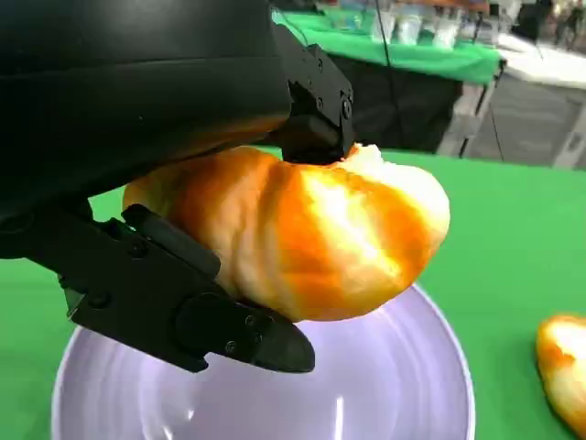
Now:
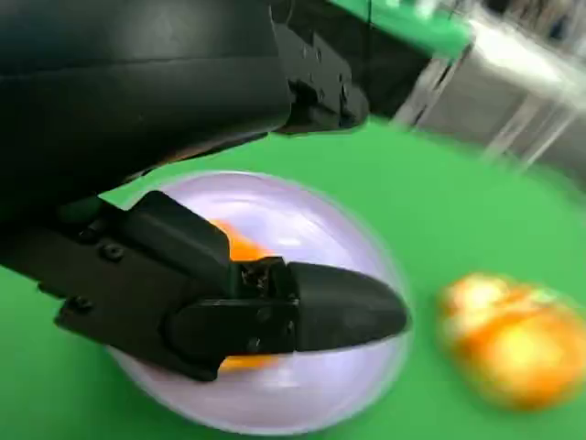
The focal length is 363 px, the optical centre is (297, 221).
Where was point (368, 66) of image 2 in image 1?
[397, 107]
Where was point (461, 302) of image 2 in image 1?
[574, 348]
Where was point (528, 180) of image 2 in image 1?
out of view
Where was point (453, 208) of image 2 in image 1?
[527, 228]
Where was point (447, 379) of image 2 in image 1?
out of view
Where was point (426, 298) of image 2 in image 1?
[517, 347]
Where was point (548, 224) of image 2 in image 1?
out of view
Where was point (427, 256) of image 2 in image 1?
[505, 290]
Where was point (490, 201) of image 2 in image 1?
[574, 214]
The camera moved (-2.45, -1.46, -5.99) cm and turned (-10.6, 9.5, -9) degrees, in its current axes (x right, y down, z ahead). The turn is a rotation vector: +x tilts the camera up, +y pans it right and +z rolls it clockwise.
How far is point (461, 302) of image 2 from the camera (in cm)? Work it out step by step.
Same point in image 1: (574, 348)
Lens distortion: small
Without the rotation = (574, 348) rotated by (10.6, -9.5, 9) degrees = (464, 299)
Disparity in x = 464 - 461 = 3 px, too small to triangulate
Depth by eye ≈ 29.3 cm
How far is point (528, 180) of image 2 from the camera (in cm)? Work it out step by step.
Same point in image 1: out of view, so can't triangulate
Depth by eye ≈ 61.5 cm
